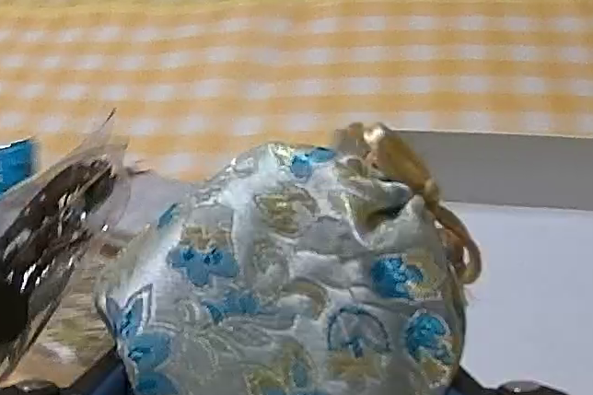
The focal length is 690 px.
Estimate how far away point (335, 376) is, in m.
0.108
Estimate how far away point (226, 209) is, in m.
0.121
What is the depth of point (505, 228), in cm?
36.1
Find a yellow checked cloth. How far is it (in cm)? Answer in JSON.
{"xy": [209, 68], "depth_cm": 52.3}
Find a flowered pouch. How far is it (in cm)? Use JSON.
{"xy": [285, 321], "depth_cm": 11.2}
